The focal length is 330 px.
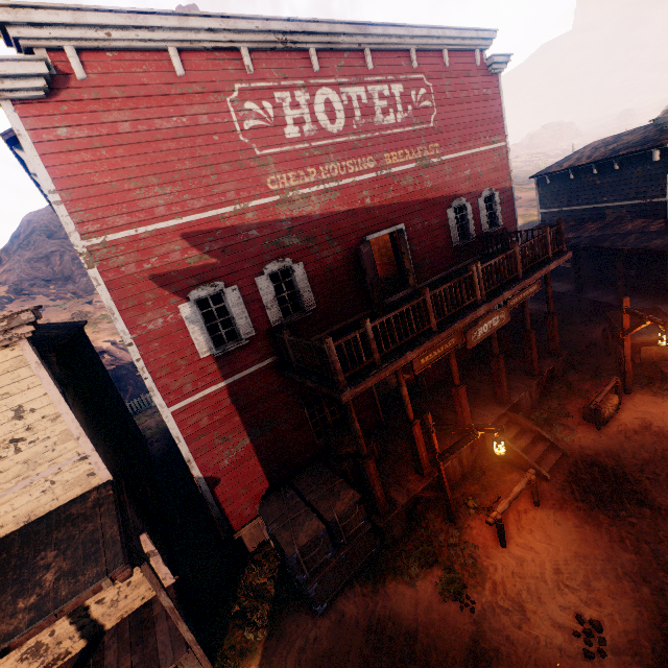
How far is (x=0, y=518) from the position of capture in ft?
21.0

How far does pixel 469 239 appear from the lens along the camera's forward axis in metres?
13.4

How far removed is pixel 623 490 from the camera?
8188mm

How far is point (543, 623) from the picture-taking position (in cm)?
627

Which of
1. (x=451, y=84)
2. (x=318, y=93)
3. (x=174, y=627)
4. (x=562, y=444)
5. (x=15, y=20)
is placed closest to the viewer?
(x=15, y=20)

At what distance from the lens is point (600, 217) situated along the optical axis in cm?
1683

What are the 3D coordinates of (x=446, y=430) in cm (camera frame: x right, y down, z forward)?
(254, 219, 757)

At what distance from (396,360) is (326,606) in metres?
5.84

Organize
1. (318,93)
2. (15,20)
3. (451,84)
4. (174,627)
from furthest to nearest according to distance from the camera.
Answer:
(451,84)
(318,93)
(174,627)
(15,20)

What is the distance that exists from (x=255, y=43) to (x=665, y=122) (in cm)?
1515

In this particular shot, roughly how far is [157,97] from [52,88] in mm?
1807

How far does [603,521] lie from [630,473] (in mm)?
1811

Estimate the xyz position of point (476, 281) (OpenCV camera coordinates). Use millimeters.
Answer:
(3786, -1401, 8875)

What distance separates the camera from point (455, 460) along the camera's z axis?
9.54 m

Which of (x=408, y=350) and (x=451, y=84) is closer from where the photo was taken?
(x=408, y=350)

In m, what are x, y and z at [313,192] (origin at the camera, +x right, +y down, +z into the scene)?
(-0.58, -4.01, 9.47)

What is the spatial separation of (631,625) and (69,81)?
47.2 ft

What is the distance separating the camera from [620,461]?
893 cm

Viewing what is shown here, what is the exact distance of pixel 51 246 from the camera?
1646 inches

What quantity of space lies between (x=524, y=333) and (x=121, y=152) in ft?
41.1

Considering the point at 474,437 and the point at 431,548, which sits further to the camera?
the point at 431,548

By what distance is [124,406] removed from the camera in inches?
609
